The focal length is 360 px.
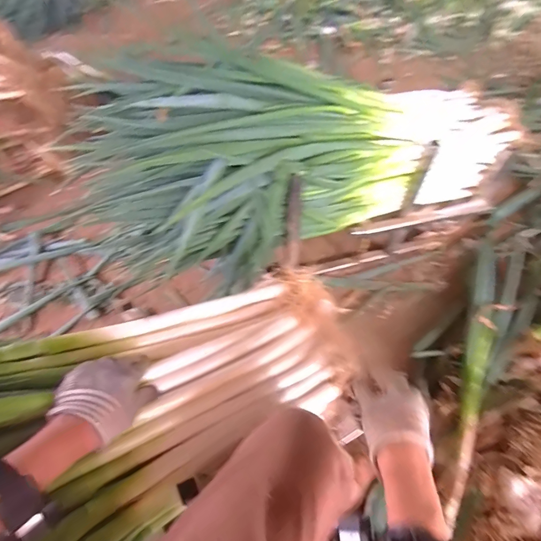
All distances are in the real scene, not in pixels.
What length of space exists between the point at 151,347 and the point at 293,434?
27.2cm

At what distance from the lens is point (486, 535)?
58.7cm

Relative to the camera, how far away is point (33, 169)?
1.21m

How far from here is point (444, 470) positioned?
26.96 inches

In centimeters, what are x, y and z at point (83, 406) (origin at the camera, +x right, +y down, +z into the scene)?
(-21.1, 15.3, 40.2)

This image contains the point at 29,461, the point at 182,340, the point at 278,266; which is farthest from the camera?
the point at 278,266

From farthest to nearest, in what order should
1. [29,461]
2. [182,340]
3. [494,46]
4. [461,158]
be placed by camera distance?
[494,46]
[461,158]
[182,340]
[29,461]

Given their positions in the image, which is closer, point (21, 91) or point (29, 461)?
point (29, 461)

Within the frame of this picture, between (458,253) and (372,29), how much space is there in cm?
113.4

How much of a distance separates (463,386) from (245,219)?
1.907 feet

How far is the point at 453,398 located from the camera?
0.75 m

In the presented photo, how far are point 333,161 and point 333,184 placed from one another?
74 millimetres

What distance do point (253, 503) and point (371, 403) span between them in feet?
0.52

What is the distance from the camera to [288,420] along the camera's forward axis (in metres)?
0.41

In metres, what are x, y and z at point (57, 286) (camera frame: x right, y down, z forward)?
(-0.614, 0.045, 1.029)

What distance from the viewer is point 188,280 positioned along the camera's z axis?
3.450ft

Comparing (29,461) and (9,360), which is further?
(9,360)

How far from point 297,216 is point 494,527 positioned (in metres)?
0.66

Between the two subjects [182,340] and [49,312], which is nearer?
[182,340]

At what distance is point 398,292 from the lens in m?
0.99

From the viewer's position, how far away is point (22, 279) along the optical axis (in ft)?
3.45

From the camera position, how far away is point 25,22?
68.15 inches

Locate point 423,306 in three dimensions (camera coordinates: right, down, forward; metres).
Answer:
(0.411, 0.097, 0.953)
